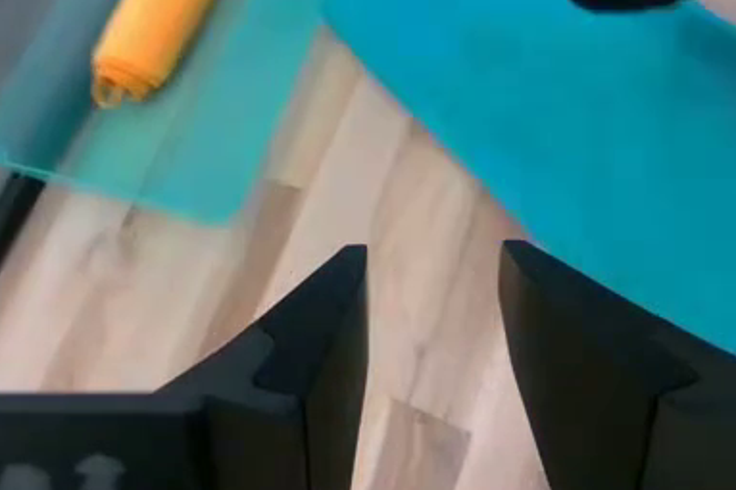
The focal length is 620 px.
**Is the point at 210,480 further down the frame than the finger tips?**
Yes

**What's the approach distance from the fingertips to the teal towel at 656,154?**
Roughly 17.0 centimeters

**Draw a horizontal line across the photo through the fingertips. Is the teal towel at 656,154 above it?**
Yes

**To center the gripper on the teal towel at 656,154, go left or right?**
Right

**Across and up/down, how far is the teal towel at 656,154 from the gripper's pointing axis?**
11.8 centimeters right, then 3.8 centimeters down

